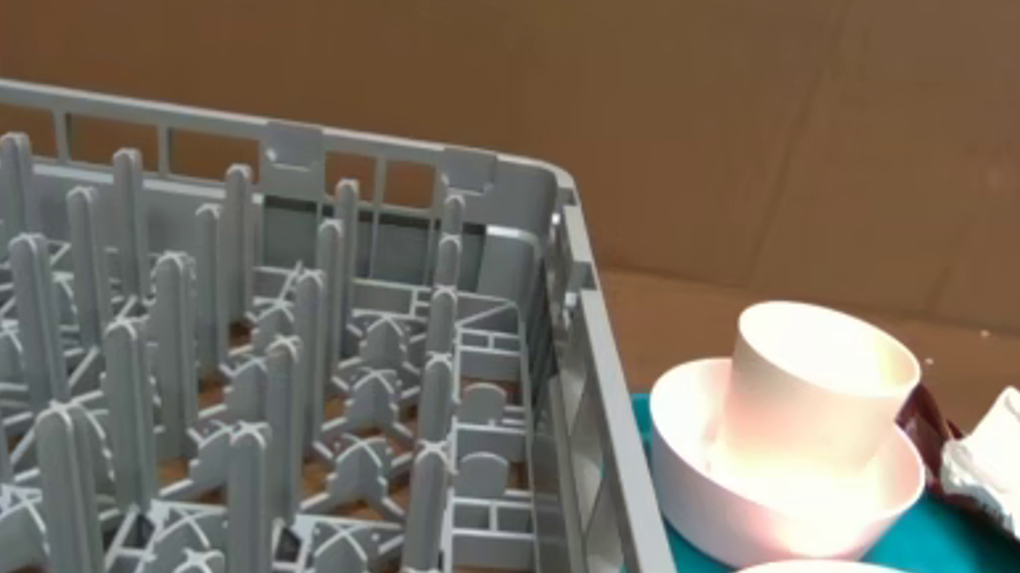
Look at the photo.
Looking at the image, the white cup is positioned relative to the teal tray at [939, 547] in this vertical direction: up.
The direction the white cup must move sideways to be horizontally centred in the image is left.
